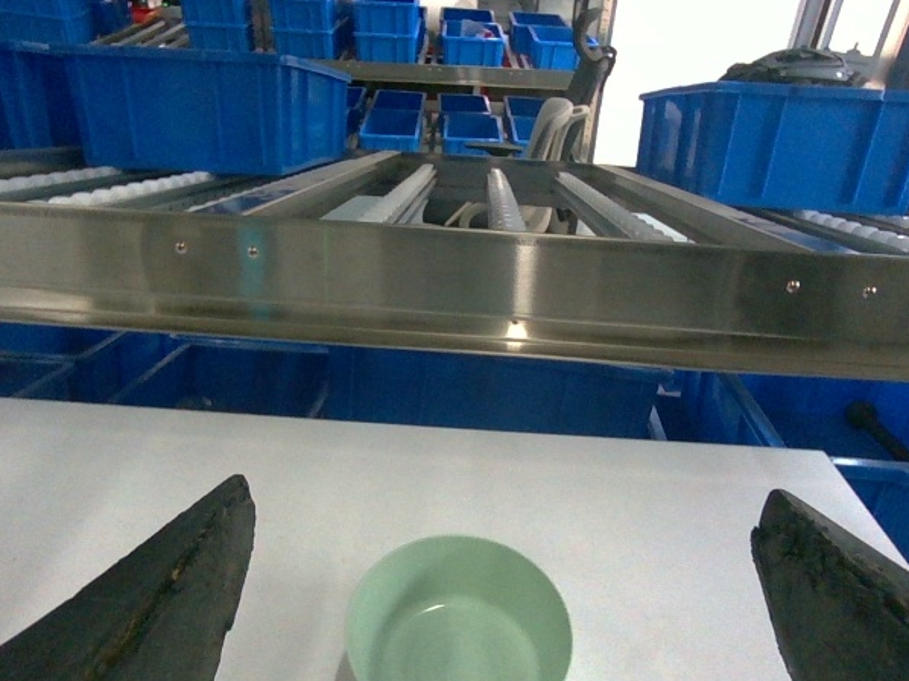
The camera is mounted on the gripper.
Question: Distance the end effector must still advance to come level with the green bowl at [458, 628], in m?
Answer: 0.162 m.

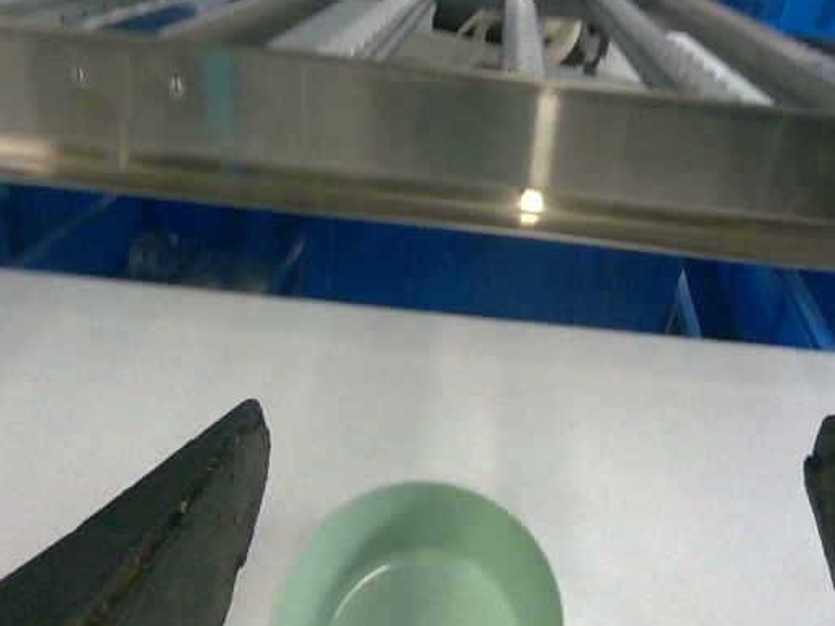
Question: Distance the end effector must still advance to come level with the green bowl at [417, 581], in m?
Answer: 0.127 m.

